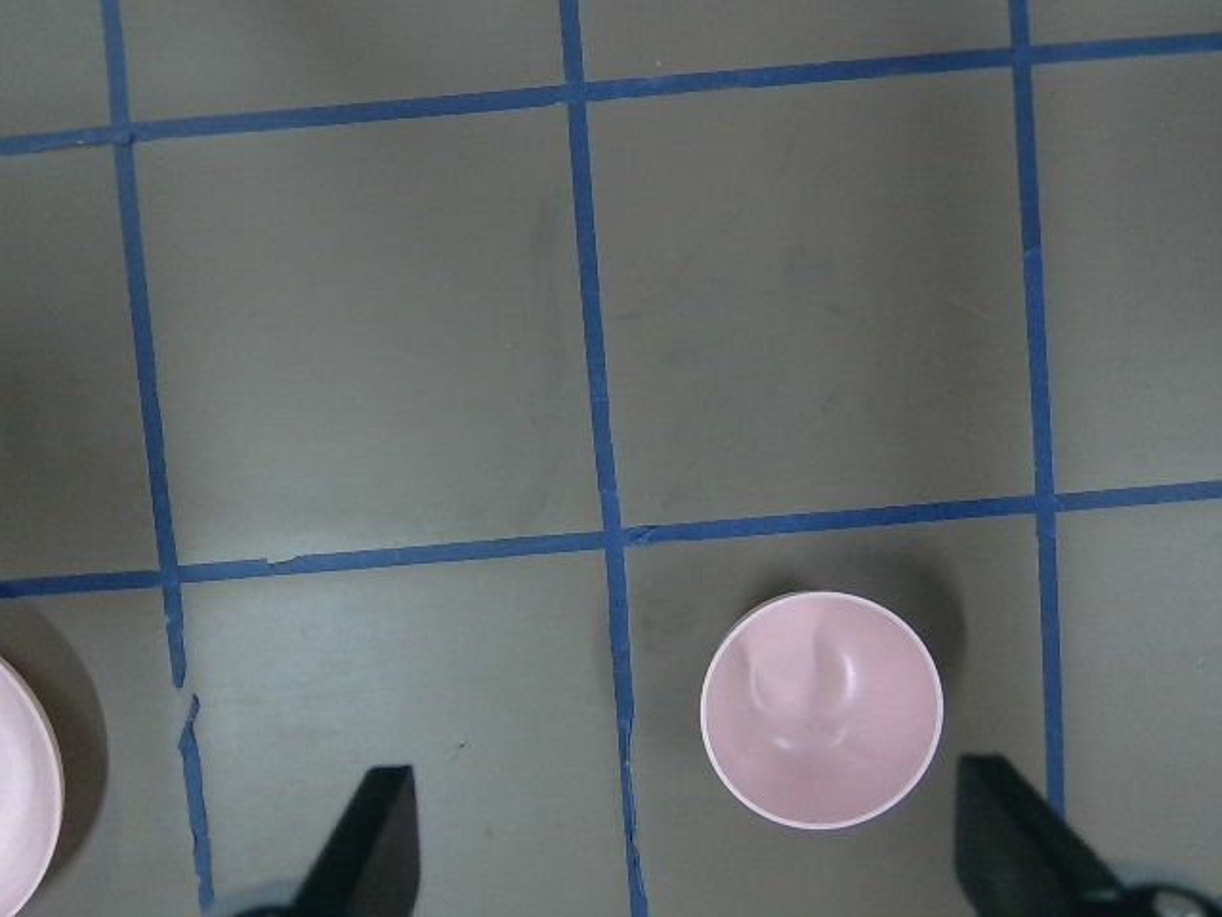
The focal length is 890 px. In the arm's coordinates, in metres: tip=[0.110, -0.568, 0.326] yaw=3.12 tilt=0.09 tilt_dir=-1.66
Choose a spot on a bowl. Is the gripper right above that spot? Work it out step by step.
Bowl: pixel (821, 698)
Where the gripper would land: (639, 561)
Error right in the picture ≈ 0.098 m
Error up in the picture ≈ -0.077 m
Picture right, in the arm's axes = (cos(yaw), sin(yaw)) = (cos(3.12), sin(3.12)) = (-1.000, 0.022)
Picture up, in the arm's axes = (-sin(yaw), cos(yaw)) = (-0.022, -1.000)
Move = error right · picture right + error up · picture up = 0.098 · (-1.000, 0.022) + (-0.077) · (-0.022, -1.000) = (-0.096, 0.079) m
Goal = tip + move = (0.110, -0.568) + (-0.096, 0.079) = (0.014, -0.489) m
Length of the move = √((-0.096)² + 0.079²) = 0.124 m
Lined up (within 0.02 m)? 0.124 ≥ 0.02, so no
